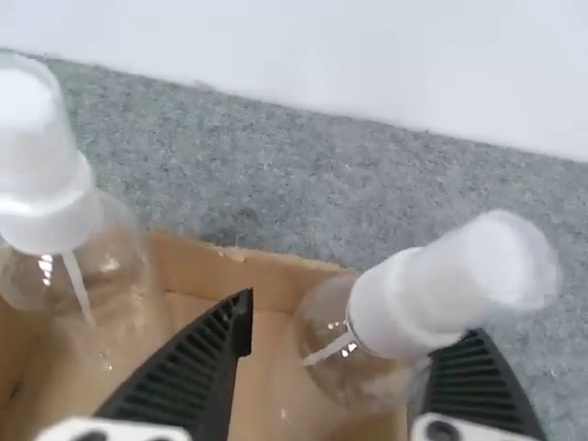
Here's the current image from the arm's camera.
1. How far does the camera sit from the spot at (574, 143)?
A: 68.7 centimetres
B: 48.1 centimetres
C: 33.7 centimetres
C
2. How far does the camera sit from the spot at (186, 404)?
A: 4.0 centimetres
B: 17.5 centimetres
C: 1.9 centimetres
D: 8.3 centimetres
D
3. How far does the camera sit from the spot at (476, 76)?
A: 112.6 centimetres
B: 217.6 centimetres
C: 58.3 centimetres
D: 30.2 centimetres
D
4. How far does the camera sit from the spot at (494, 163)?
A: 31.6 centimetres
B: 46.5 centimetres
A
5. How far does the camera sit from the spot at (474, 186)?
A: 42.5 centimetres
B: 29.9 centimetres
B
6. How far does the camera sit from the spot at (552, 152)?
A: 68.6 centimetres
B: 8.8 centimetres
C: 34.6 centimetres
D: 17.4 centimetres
C
